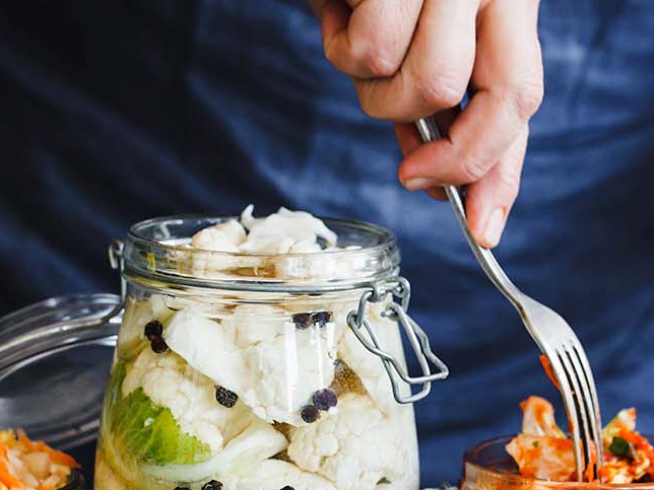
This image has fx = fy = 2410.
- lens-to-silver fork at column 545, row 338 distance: 83cm.
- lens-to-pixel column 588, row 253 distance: 105cm.
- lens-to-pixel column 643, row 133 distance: 104cm.
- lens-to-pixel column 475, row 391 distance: 105cm.
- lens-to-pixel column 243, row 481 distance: 78cm.
